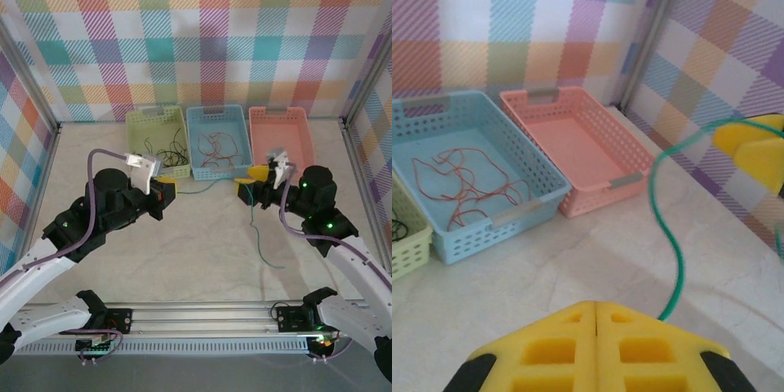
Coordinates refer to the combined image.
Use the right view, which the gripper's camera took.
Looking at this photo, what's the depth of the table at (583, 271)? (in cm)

50 cm

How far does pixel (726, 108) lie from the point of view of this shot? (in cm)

74 cm

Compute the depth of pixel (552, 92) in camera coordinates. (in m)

0.70 m

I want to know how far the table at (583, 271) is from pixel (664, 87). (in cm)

58 cm

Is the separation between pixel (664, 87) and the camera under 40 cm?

nope

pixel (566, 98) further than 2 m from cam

nope

